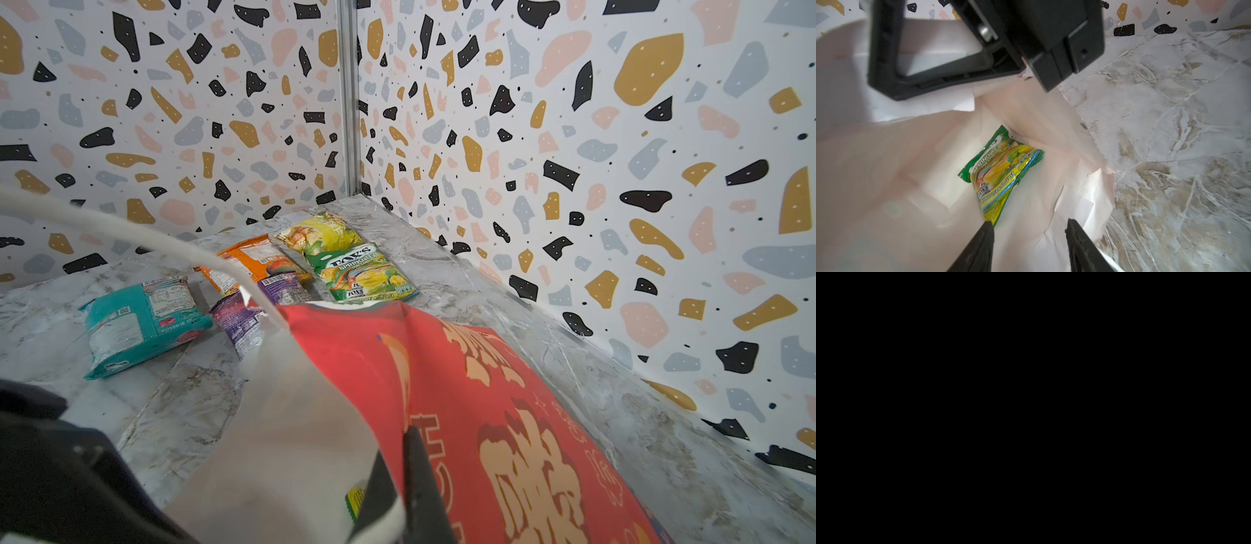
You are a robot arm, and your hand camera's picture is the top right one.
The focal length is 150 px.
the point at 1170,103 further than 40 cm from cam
no
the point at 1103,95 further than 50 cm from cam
no
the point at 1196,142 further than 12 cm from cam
yes
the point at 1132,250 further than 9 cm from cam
yes
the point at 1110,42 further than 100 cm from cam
no
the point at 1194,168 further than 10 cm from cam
yes
